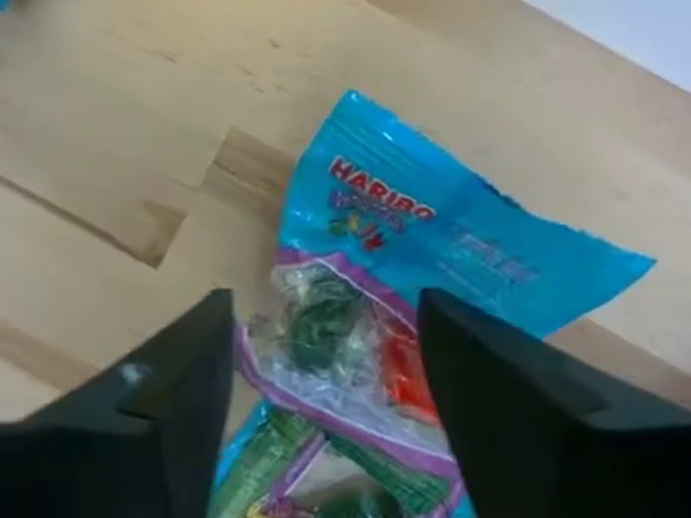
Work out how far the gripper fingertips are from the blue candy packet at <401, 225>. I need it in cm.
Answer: Roughly 2.3 cm
